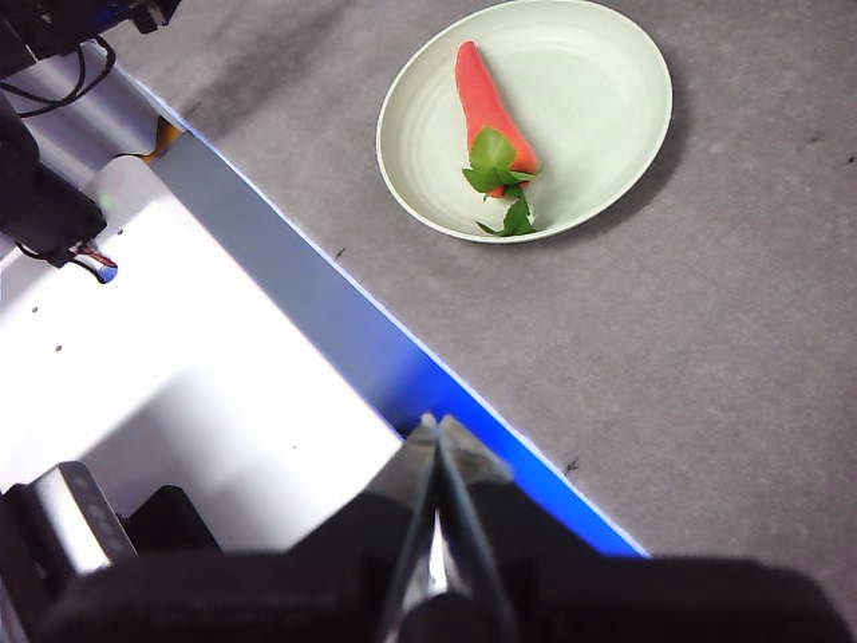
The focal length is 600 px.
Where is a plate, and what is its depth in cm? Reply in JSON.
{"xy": [589, 81], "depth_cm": 42.9}
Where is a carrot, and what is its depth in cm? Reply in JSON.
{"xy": [485, 97], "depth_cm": 41.8}
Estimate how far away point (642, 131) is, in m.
0.39
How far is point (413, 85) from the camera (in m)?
0.46
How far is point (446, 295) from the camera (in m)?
0.40
